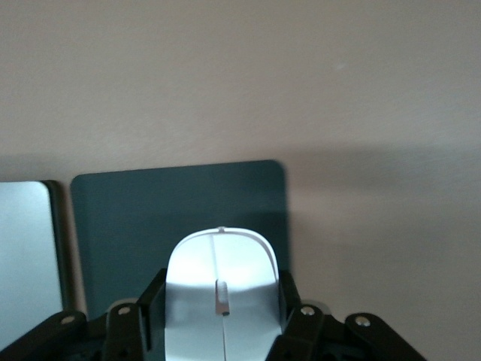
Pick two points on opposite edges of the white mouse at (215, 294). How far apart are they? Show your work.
Real span ≈ 5.2 cm
Edges: (166, 294), (277, 294)
Span in the image = 277 - 166 = 111 px
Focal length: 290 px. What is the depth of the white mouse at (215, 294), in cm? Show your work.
Distance from the camera = focal length × real span / span in the image = 290 × 5.2 / 111 = 13.6 cm
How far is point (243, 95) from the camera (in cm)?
20.3
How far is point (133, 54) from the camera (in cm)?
20.4
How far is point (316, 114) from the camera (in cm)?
20.3
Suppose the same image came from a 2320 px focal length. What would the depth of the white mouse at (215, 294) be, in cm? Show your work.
Distance from the camera = focal length × real span / span in the image = 2320 × 5.2 / 111 = 108.7 cm
